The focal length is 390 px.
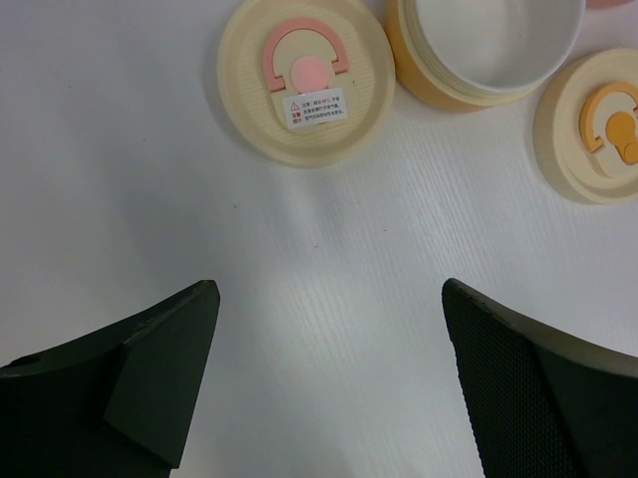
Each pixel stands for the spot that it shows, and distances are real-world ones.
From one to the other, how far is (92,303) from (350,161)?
0.651ft

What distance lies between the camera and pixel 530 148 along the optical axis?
29.7 cm

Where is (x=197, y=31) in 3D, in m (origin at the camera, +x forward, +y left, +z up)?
(0.247, 0.081, 0.133)

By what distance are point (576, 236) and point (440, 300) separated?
127 mm

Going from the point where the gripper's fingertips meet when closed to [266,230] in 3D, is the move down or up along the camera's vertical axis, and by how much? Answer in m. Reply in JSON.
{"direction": "up", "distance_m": 0.025}

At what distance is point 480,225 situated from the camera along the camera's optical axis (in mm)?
298

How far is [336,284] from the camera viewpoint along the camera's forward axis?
283 mm

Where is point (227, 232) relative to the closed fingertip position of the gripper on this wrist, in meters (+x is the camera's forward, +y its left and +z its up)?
(0.116, 0.067, 0.024)

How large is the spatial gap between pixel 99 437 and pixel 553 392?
3.51 inches

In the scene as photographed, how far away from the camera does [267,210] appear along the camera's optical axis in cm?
26.8

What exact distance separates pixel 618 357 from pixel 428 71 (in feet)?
0.664

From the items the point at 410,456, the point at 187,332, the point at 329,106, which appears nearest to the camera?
the point at 187,332

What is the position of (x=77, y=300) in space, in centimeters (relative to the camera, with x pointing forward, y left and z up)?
(25.4, 16.2, -4.0)

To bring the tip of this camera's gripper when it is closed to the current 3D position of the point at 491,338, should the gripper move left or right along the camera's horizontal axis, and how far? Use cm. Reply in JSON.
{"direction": "right", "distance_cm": 4.4}

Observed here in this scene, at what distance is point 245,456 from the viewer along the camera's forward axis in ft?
0.944

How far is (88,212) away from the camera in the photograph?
24.8cm

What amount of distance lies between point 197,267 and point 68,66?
14.7 centimetres

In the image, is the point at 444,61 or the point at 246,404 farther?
the point at 246,404

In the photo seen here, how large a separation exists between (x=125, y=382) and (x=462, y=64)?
28.8 cm

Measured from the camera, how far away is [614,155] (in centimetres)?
29.3

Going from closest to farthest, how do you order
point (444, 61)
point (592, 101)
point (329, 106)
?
point (444, 61), point (329, 106), point (592, 101)

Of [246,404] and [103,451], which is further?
[246,404]

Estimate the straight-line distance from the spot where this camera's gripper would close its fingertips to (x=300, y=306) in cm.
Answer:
13.6

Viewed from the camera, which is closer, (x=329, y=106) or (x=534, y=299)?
(x=329, y=106)

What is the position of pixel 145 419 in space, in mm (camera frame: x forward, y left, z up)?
(94, 43, -44)

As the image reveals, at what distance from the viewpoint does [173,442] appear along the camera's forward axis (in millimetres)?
110

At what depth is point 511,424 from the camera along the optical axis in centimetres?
9.2
